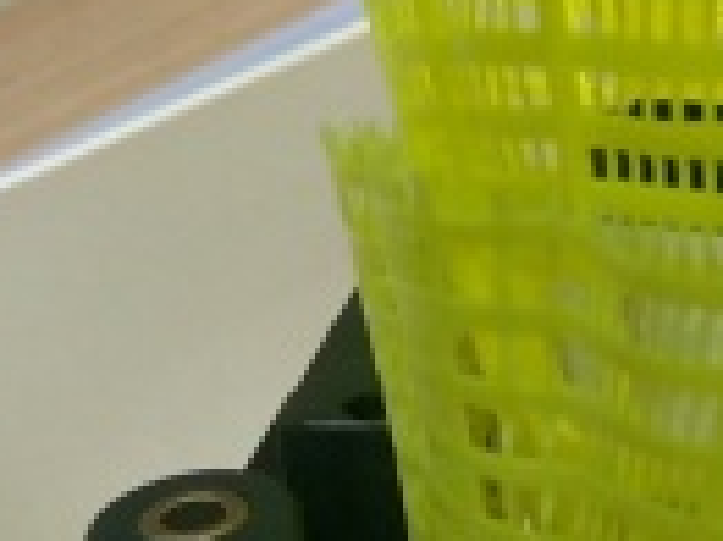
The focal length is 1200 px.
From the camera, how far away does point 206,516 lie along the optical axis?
83 mm

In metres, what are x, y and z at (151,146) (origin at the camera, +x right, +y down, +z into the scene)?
(-0.026, -0.016, 0.170)

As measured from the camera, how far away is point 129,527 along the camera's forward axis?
8.1cm

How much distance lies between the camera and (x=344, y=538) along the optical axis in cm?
8.6

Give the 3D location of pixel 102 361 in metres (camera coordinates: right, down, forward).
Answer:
(-0.037, 0.014, 0.190)

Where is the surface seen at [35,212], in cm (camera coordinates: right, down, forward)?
(-4.0, -0.7, 17.0)

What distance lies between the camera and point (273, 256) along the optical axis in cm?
18.9

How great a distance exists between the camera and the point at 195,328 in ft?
0.632

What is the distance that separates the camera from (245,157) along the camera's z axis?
176 millimetres

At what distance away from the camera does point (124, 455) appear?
20.2 centimetres

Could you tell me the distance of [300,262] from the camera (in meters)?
0.192

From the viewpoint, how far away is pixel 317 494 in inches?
3.42
